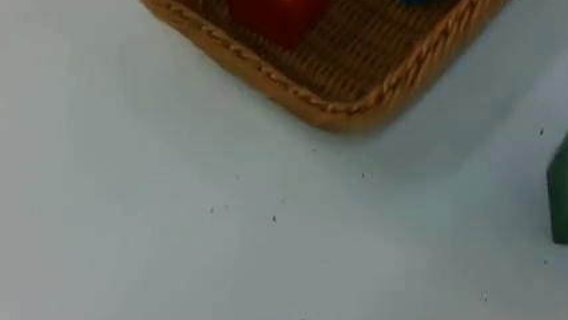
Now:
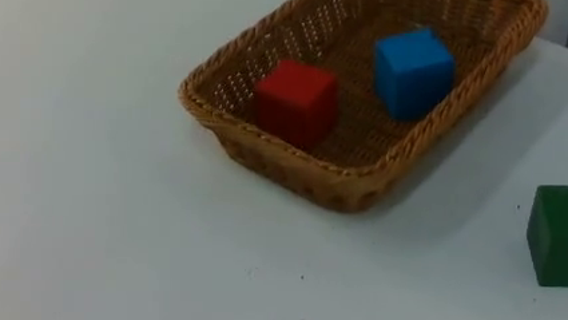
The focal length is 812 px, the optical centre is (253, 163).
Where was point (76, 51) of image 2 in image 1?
out of view
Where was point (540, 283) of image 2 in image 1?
[556, 240]
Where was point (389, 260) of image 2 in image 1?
[379, 200]
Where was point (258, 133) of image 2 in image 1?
[226, 41]
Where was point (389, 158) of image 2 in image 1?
[387, 88]
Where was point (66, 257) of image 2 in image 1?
out of view
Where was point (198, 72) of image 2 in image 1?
out of view
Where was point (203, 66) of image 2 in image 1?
out of view
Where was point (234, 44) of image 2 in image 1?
out of view
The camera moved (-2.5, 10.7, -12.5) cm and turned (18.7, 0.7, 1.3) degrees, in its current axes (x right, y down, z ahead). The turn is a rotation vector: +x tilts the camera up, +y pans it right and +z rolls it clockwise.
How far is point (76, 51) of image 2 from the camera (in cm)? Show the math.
Same point in image 1: out of view, so can't triangulate
Depth by eye ≈ 80.5 cm
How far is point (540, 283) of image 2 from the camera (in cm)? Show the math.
Same point in image 1: (556, 240)
Lens distortion: small
Without the rotation = (556, 240) rotated by (-18.7, -0.7, -1.3) degrees = (576, 518)
Parallax in y = 518 - 283 = 235 px
Pixels from centre = 518 - 163 = 355 px
Depth = (focal length · move down - pixels from centre · move ahead) / parallax = (812 · 10.7 - 355 · (-12.5)) / 235 = (8688.4 - (-4437.5)) / 235 = 13125.9 / 235 = 55.9 cm
